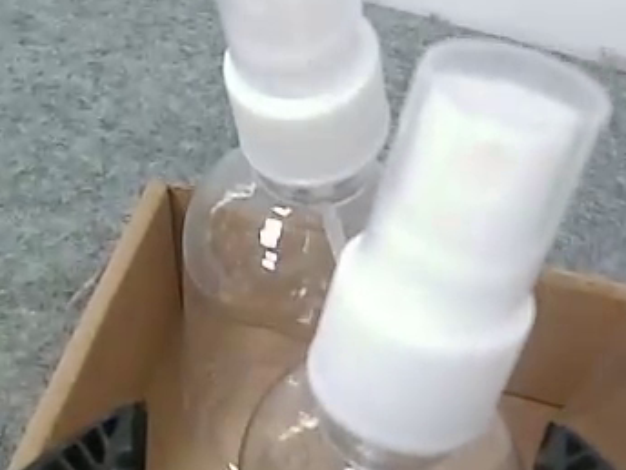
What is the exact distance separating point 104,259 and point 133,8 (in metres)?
0.117

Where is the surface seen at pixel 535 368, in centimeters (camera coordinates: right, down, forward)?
(5.6, 3.4, 21.4)

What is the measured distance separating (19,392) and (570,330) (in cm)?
14.0

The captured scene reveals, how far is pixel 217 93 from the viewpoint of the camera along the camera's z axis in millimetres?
286

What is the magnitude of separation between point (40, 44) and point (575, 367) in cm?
20.9

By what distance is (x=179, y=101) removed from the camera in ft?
0.925

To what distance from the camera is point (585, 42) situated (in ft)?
1.059

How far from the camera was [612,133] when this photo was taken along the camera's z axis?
29.7 cm

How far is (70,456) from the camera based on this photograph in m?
0.115

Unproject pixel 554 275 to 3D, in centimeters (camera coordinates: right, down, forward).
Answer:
(5.5, 1.0, 19.5)

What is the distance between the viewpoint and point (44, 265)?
0.235 meters

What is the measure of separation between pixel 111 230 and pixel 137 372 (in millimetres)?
61

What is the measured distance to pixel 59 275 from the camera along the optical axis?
0.233 m

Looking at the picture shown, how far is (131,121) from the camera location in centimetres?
27.4

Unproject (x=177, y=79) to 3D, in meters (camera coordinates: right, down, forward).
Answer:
(-0.048, -0.055, 0.288)

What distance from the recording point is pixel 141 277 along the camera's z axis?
185mm
